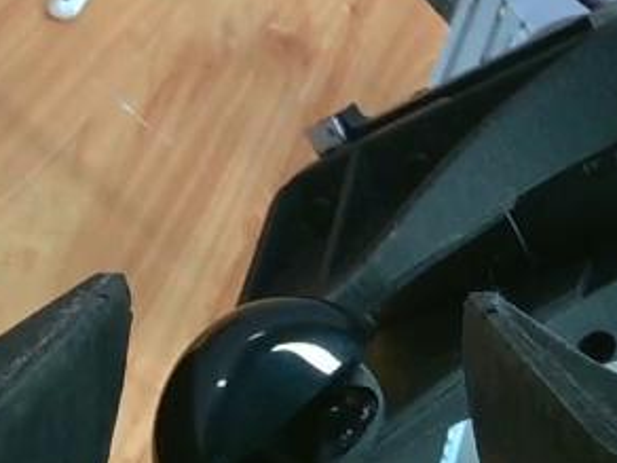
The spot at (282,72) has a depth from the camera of 554 millimetres.
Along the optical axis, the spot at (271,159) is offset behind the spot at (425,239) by 355 millimetres.
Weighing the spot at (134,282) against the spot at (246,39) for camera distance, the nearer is the spot at (134,282).
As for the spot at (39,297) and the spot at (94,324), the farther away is the spot at (39,297).
